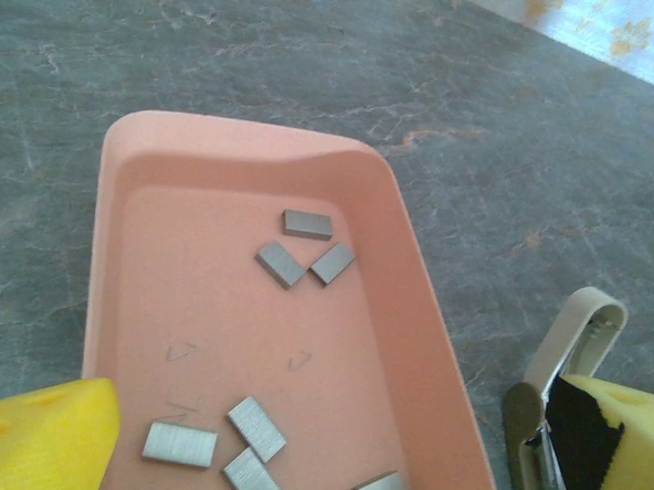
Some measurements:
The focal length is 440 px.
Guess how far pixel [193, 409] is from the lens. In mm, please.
168 mm.

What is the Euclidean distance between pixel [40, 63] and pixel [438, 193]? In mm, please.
245 mm.

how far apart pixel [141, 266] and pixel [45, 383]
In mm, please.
56 mm.

